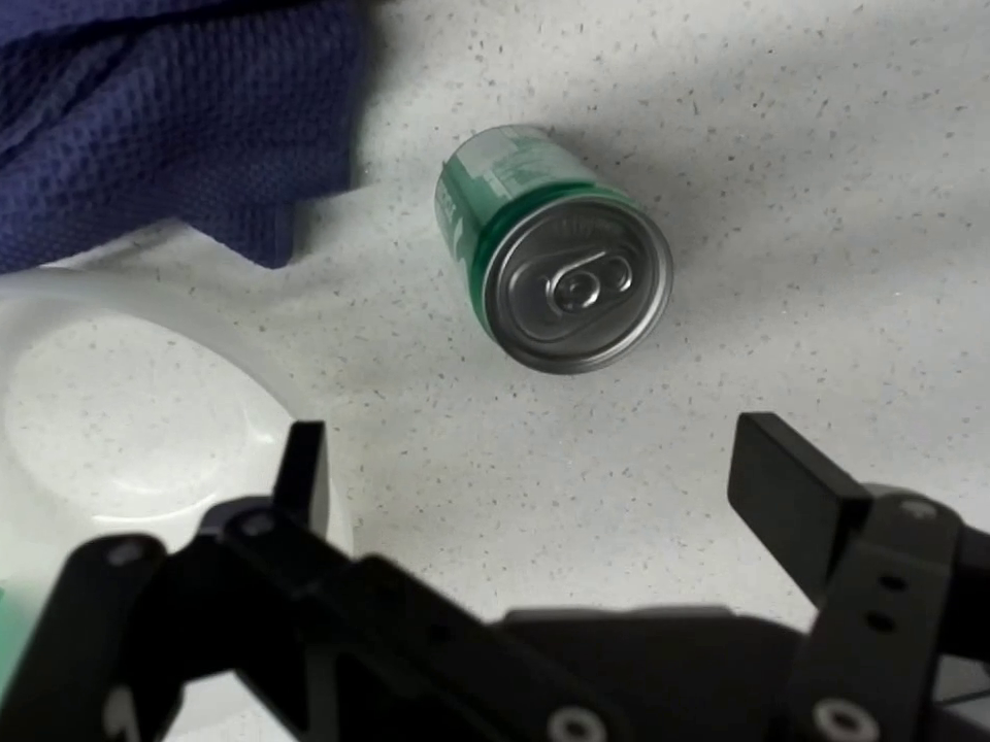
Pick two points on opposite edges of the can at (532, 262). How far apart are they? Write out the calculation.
True size ≈ 5.0 cm
Endpoints: (478, 320), (607, 183)
Size in the image = √((607 − 478)² + (320 − 183)²) = 188 px
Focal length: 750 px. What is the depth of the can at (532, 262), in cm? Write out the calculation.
Depth = focal length × true size ÷ size in the image = 750 × 5.0 ÷ 188 = 19.9 cm
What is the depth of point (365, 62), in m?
0.277
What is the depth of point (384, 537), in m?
0.382
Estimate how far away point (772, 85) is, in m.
0.292
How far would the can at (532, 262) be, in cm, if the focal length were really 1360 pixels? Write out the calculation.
Depth = focal length × true size ÷ size in the image = 1360 × 5.0 ÷ 188 = 36.2 cm
